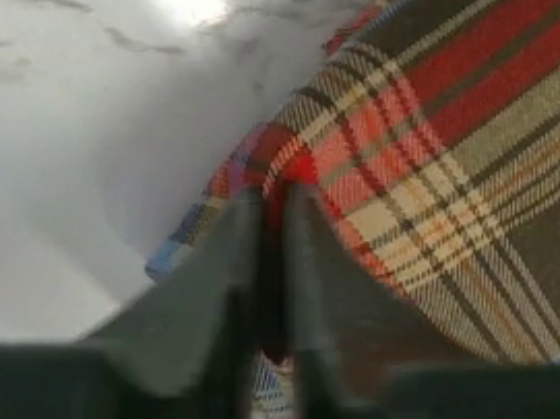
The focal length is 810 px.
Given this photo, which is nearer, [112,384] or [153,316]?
[112,384]

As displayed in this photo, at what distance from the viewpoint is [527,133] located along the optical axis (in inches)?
6.44

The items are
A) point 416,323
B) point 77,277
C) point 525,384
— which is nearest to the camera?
point 525,384

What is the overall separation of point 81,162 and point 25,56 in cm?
2.4

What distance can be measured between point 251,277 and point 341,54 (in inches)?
2.61

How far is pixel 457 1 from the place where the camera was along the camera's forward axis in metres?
0.160

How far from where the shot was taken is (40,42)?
0.151 meters

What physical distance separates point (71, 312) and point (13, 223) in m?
0.024

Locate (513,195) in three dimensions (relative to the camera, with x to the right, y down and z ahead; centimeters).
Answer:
(4.8, -0.3, 16.7)

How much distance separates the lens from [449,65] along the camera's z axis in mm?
157

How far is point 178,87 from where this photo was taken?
168 mm

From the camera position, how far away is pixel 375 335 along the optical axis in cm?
8.3

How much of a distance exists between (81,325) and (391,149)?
7.5cm

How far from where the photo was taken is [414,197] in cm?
16.0

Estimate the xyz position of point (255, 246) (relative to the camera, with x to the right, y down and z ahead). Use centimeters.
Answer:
(-0.3, 0.5, 11.4)

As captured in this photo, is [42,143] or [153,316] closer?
[153,316]

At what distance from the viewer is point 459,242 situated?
167mm

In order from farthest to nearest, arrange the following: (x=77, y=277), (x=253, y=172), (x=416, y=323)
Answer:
(x=77, y=277), (x=253, y=172), (x=416, y=323)

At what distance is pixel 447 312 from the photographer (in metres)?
0.172

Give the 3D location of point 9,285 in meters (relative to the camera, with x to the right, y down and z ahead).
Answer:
(-0.054, 0.015, 0.163)

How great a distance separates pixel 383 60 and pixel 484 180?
3.3 cm

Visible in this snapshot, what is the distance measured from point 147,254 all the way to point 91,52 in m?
0.046
